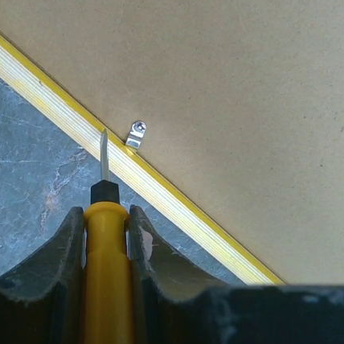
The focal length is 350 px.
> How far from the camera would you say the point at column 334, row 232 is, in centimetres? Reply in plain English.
Maybe 23.3 centimeters.
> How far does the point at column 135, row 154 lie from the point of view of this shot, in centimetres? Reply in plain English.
I'd estimate 20.6 centimeters.
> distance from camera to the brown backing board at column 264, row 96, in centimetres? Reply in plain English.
18.6 centimeters.
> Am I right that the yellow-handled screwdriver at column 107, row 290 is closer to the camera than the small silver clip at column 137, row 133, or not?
yes
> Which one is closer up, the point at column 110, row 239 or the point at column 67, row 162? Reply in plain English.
The nearer one is the point at column 110, row 239.
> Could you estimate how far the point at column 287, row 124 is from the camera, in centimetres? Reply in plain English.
Roughly 19.4 centimeters.
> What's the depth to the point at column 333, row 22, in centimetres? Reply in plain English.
About 16.7 centimeters from the camera.
